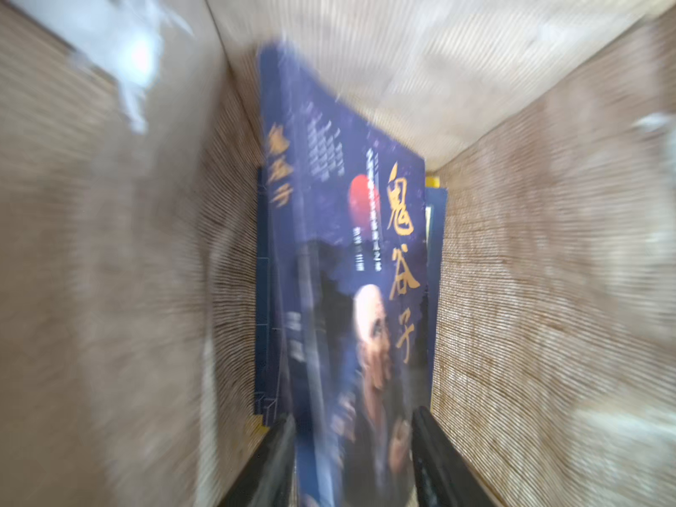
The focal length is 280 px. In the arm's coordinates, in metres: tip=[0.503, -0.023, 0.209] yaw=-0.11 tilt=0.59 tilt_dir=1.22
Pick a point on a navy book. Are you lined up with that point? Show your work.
Navy book: at (345, 182)
Going straight down, the gripper lands at: (350, 409)
Gap right in the picture: about -0.001 m
Gap up in the picture: about 0.081 m
Picture right, in the arm's axes = (cos(yaw), sin(yaw)) = (cos(-0.11), sin(-0.11)) = (0.994, -0.110)
Picture up, in the arm's axes = (-sin(yaw), cos(yaw)) = (0.110, 0.994)
Move = gap right * picture right + gap up * picture up = -0.001 * (0.994, -0.110) + 0.081 * (0.110, 0.994) = (0.008, 0.081) m
New position = tip + move = (0.503, -0.023) + (0.008, 0.081) = (0.511, 0.058) m
Length of the move = sqrt(0.008^2 + 0.081^2) = 0.081 m
Lined up (within 0.02 m)? 0.081 >= 0.02, so no
